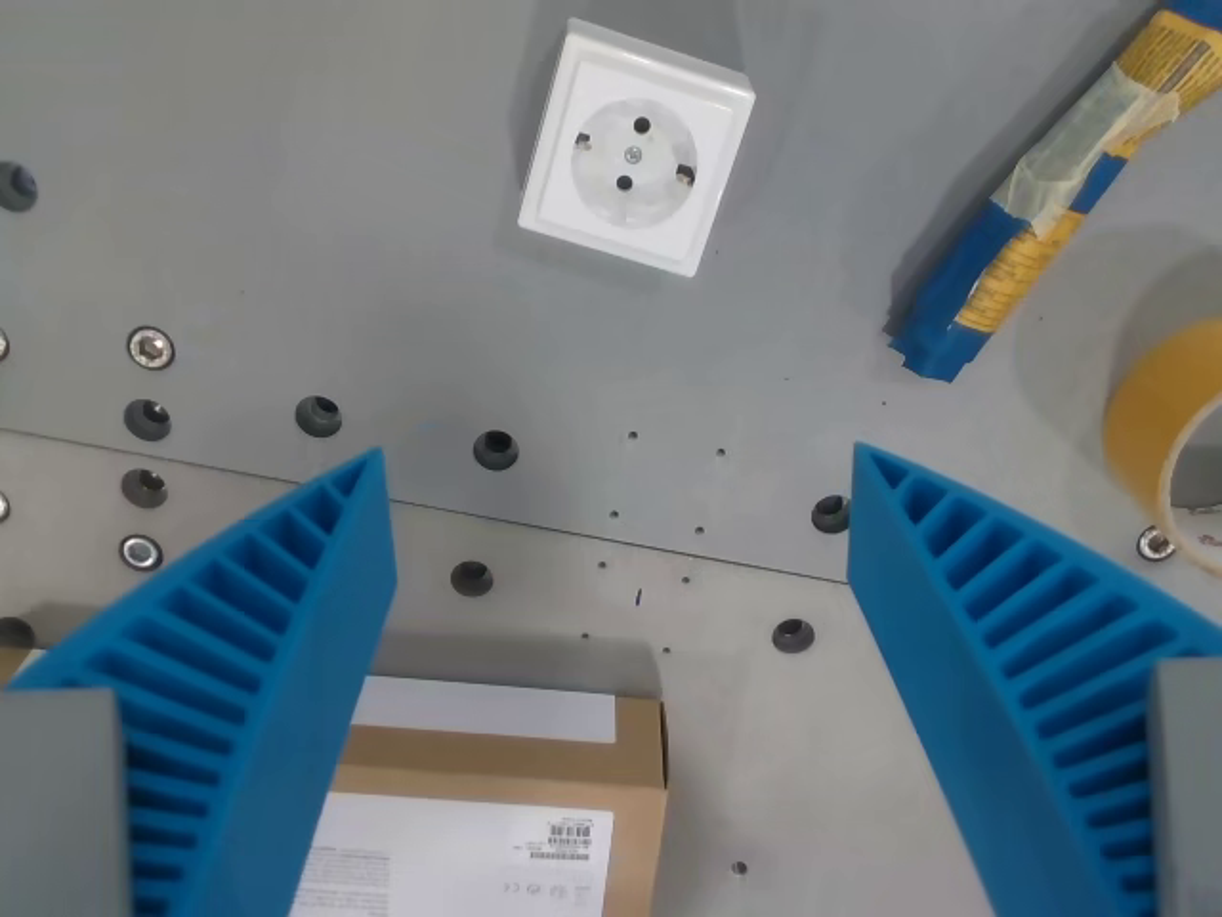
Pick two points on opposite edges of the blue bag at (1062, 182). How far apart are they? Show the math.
Real span ≈ 2.9 cm
Edge pixels: (1028, 151), (1092, 209)
Span in pixels = √((1092 - 1028)² + (209 - 151)²) = 86 px
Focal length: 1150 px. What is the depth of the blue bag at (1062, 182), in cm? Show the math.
Depth = focal length × real span / span in pixels = 1150 × 2.9 / 86 = 38.8 cm
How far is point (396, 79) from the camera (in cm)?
40.1
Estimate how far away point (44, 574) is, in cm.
49.0
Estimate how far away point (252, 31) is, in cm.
39.4
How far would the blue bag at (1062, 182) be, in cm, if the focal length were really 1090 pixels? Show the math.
Depth = focal length × real span / span in pixels = 1090 × 2.9 / 86 = 36.8 cm
